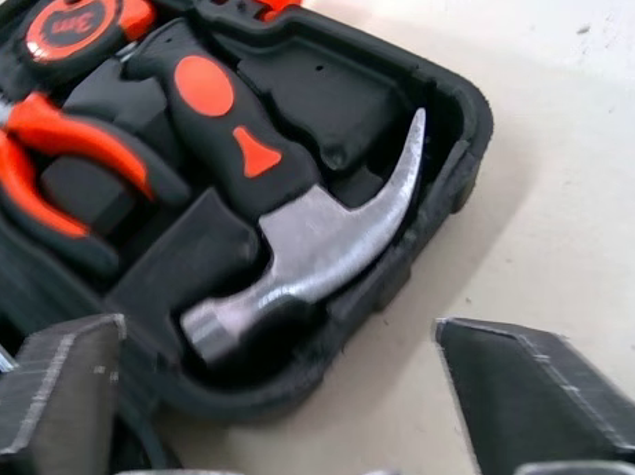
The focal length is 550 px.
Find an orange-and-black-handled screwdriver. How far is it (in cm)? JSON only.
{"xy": [261, 168], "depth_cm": 18.3}
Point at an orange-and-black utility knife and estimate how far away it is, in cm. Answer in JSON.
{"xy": [4, 127], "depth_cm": 22.3}
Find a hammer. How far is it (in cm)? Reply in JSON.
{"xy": [323, 243], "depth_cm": 16.7}
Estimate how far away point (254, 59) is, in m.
0.208
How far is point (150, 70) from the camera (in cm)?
21.8
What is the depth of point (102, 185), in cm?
20.1
